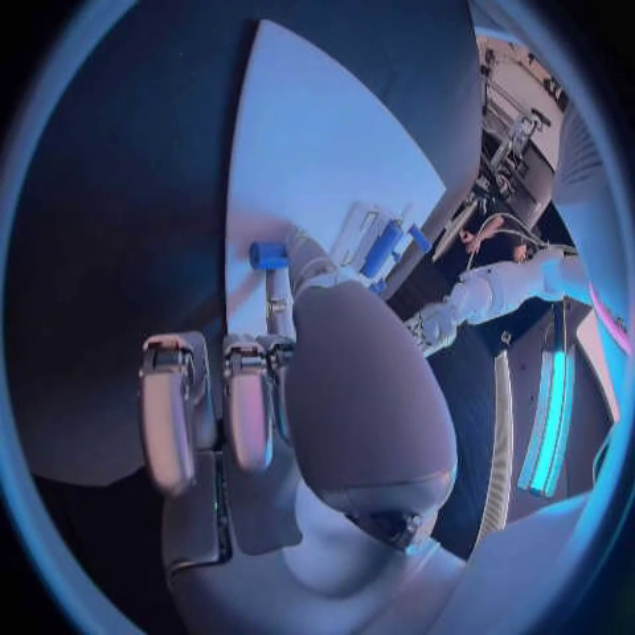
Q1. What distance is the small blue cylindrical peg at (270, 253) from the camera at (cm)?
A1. It's about 11.0 centimeters away.

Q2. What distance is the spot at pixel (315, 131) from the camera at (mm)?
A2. 79 millimeters, roughly.

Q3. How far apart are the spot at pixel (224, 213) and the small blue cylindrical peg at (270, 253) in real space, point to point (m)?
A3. Looks like 0.035 meters.

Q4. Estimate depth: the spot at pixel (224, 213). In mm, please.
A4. 86 millimeters or so.

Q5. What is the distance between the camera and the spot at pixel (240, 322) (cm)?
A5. It's 15.6 centimeters away.

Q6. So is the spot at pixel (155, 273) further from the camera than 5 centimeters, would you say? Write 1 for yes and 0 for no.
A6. 1

